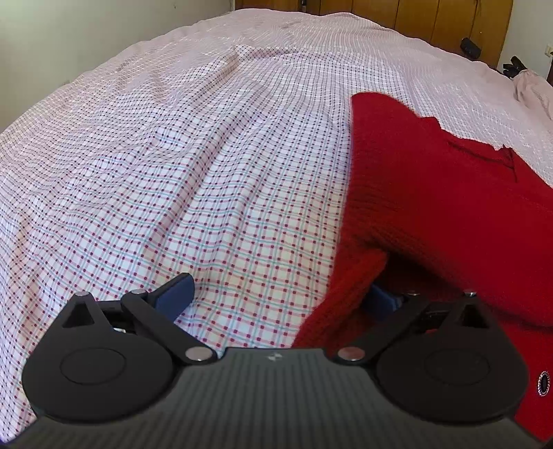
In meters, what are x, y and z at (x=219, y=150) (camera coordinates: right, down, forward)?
(-0.049, -0.060, 0.214)

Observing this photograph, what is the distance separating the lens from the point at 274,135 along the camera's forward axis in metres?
0.233

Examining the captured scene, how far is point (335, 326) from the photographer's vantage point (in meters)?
0.119

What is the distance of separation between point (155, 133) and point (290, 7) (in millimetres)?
2735

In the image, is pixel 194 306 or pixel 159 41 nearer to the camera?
pixel 194 306

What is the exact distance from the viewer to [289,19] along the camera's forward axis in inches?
29.98

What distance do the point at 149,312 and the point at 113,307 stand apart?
2.1 centimetres

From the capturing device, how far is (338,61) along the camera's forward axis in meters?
0.381

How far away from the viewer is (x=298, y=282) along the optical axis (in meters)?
0.149

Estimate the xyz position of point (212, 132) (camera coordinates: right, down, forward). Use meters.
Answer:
(-0.058, -0.079, 0.218)

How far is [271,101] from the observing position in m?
0.274

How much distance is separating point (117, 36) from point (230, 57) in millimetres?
1529

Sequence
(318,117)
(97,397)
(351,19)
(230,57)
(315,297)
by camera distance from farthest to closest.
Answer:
(351,19)
(230,57)
(318,117)
(315,297)
(97,397)

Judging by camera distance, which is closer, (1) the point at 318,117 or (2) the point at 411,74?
(1) the point at 318,117

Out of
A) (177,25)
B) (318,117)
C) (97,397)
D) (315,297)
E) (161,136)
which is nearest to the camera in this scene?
(97,397)

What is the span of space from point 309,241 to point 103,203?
158mm

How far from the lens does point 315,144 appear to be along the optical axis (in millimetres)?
233

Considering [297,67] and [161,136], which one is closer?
[161,136]

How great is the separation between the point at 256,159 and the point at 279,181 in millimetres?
30

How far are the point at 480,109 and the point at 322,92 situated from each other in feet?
1.165

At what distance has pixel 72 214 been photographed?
162mm

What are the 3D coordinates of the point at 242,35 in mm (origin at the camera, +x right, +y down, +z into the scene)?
(-81, -432, 486)

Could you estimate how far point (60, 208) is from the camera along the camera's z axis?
16.5 cm
